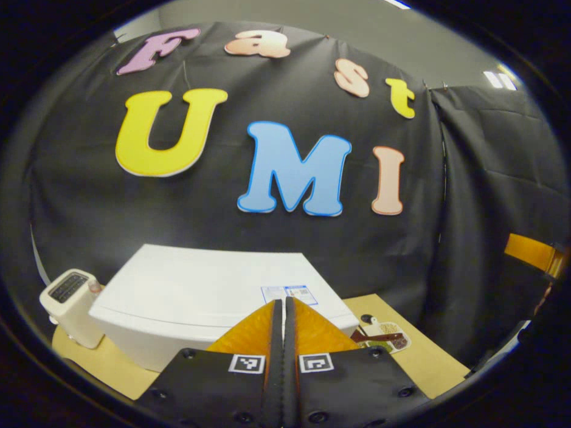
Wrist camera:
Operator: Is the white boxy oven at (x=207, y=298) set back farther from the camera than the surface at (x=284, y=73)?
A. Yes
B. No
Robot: B
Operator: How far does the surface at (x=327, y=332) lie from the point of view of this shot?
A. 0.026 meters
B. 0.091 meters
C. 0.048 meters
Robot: B
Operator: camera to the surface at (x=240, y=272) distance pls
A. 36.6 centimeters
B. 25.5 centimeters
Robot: A
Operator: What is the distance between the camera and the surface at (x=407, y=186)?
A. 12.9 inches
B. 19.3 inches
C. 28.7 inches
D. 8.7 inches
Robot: C
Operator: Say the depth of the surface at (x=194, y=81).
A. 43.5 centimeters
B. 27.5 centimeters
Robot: A
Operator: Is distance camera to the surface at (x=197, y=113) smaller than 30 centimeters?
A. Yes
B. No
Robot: B
